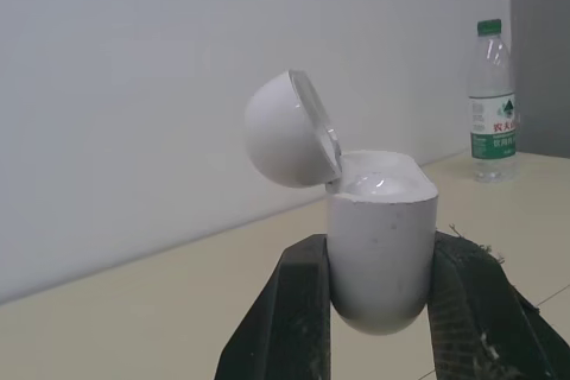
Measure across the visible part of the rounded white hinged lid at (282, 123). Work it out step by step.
Physical span ≈ 1.9 cm
Opposite edges: (266, 83), (309, 185)
Span in the image = sqrt((309 - 266)^2 + (185 - 83)^2) = 111 px
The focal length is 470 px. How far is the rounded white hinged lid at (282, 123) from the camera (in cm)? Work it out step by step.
Distance from the camera = focal length * physical span / span in the image = 470 * 1.9 / 111 = 8.0 cm
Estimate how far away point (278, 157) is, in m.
0.079
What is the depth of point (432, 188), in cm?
8.5
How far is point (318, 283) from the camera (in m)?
0.076
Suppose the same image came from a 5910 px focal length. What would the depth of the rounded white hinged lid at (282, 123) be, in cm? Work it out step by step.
Distance from the camera = focal length * physical span / span in the image = 5910 * 1.9 / 111 = 101.2 cm
